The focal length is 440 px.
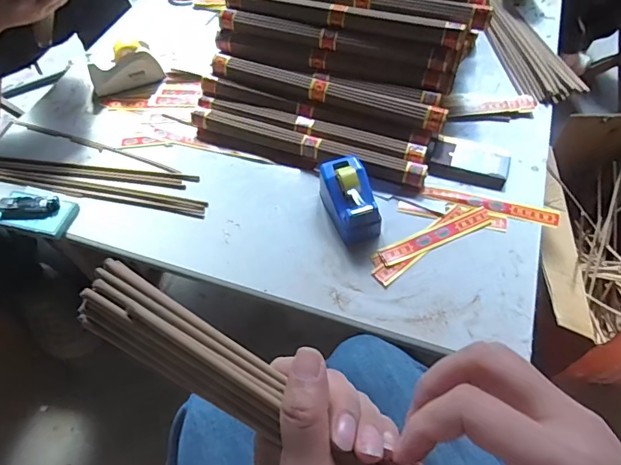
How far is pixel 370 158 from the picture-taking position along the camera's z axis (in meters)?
0.590

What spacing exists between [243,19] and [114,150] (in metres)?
0.277

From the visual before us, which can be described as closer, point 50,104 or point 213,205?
point 213,205

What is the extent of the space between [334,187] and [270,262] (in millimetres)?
121

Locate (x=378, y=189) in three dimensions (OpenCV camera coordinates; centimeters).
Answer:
(9.0, -5.7, 58.5)

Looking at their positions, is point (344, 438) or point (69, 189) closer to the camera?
point (344, 438)

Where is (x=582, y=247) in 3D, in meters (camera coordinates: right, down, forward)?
(0.517, 0.028, 0.838)

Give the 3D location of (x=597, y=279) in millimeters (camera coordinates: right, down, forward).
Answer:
(537, 88, 824)

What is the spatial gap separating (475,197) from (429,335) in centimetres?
20.0

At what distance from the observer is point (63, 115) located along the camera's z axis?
0.708 meters

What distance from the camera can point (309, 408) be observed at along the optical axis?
19.5 cm

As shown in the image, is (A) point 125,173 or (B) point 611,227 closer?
(A) point 125,173

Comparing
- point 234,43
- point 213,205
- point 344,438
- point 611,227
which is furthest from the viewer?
point 611,227

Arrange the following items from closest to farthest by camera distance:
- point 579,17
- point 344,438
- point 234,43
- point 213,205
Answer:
point 344,438, point 213,205, point 234,43, point 579,17

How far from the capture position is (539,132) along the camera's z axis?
62.3 cm

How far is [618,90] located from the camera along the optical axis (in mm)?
1182

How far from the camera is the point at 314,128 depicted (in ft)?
2.052

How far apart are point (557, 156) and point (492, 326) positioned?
0.522m

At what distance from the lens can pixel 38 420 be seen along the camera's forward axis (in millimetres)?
842

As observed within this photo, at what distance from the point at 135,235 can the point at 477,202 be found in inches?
17.35

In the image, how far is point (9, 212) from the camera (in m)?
0.576

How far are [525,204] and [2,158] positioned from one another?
2.444 feet

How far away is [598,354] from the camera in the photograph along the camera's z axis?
700mm
